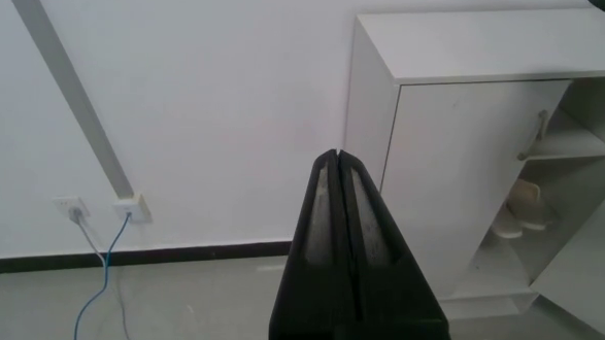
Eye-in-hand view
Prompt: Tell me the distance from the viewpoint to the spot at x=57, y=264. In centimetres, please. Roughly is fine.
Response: It's 109 centimetres away.

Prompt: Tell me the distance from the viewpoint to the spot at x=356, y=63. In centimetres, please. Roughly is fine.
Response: It's 66 centimetres away.

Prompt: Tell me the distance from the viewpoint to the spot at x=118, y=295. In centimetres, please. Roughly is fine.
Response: It's 105 centimetres away.

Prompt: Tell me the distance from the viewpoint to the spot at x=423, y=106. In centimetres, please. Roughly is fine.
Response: It's 45 centimetres away.

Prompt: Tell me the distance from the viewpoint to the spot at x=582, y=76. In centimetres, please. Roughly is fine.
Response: It's 45 centimetres away.

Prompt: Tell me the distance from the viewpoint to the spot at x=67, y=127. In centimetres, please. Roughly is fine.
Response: It's 77 centimetres away.

